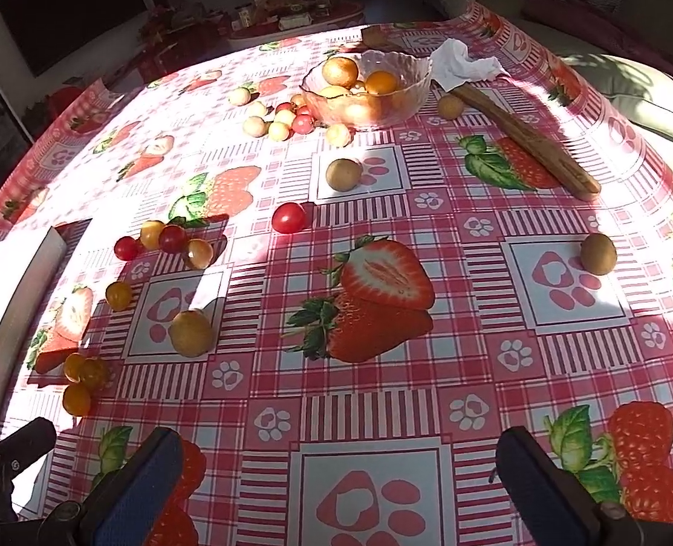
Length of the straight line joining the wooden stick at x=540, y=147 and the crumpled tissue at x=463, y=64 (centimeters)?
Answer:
15.1 centimetres.
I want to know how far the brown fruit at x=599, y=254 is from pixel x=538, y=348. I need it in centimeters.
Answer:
7.3 centimetres.
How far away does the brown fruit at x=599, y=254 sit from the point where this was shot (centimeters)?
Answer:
18.2 centimetres.
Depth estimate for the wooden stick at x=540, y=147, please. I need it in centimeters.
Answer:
26.7 centimetres.
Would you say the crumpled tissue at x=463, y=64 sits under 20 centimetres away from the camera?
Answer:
No.
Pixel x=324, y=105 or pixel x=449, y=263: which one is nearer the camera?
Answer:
Pixel x=449, y=263.
